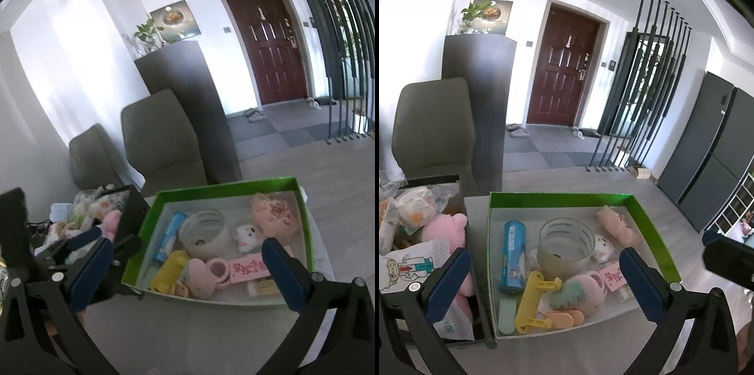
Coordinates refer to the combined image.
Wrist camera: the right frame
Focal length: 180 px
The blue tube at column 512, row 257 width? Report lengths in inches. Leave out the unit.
1.2
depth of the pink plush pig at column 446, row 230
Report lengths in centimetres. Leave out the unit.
13.9
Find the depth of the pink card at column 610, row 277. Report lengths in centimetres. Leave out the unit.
22.7
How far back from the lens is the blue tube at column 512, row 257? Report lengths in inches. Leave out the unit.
9.0
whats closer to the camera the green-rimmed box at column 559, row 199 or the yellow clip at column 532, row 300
yellow clip
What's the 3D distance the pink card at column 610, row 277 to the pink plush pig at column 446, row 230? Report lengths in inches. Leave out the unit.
8.8
